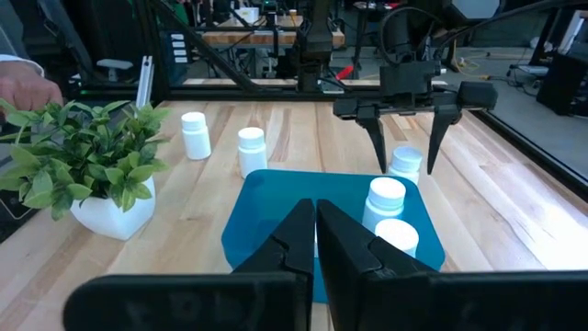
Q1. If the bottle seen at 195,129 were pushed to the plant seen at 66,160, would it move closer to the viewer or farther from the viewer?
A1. closer

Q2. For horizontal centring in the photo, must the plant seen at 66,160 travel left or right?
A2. right

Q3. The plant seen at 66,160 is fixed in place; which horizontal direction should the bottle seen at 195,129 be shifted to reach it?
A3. left

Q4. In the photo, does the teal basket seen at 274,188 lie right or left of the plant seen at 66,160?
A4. right

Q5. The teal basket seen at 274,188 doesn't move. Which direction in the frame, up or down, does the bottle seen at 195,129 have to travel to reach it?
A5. down

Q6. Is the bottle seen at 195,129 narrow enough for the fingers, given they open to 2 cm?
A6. no

